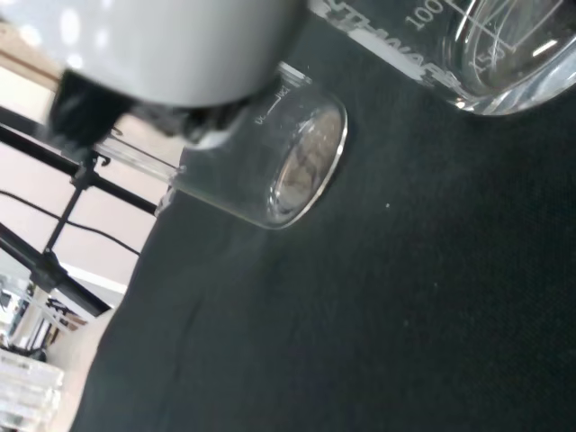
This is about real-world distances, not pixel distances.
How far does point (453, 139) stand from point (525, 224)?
0.042 meters

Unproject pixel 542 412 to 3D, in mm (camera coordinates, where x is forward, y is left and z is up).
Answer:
(92, -42, -32)

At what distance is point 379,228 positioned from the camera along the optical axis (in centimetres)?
16.1

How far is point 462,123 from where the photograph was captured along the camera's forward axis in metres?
0.147

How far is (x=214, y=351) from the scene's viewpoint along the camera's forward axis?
0.778 feet

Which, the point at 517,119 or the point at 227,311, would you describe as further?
the point at 227,311

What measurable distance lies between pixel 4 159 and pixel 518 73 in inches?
79.35

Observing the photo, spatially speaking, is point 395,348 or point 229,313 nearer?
point 395,348

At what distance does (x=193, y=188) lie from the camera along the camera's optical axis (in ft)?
0.698

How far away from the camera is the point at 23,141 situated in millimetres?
765

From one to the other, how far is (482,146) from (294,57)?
0.211 m

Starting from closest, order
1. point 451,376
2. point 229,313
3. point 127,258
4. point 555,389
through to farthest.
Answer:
1. point 555,389
2. point 451,376
3. point 229,313
4. point 127,258

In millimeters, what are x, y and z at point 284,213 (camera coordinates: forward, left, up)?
(224, 2, 1)

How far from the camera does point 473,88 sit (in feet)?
0.439

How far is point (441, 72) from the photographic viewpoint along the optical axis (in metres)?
0.131

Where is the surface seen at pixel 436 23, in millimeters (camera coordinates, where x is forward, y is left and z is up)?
(119, -31, 42)

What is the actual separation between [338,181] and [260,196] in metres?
0.044

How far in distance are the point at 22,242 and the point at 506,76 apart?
610 millimetres

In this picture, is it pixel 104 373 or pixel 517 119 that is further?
pixel 104 373

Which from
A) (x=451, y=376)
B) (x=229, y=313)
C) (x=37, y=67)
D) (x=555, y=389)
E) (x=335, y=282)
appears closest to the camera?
(x=555, y=389)

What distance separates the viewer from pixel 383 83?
20.1 centimetres

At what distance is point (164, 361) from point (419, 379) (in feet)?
0.674

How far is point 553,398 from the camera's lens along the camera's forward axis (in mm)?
91
